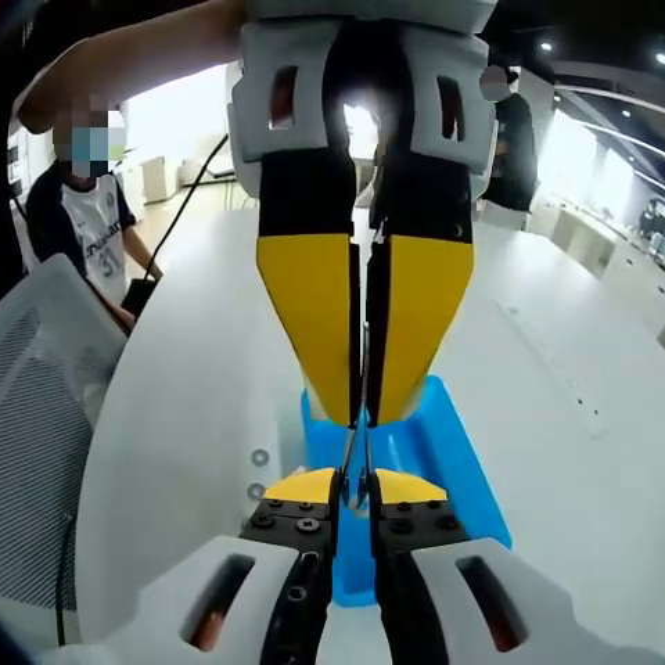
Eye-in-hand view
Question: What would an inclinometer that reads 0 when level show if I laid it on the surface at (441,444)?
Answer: 79 degrees

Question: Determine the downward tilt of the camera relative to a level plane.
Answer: 41 degrees

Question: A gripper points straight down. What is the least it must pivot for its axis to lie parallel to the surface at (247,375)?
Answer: 90 degrees

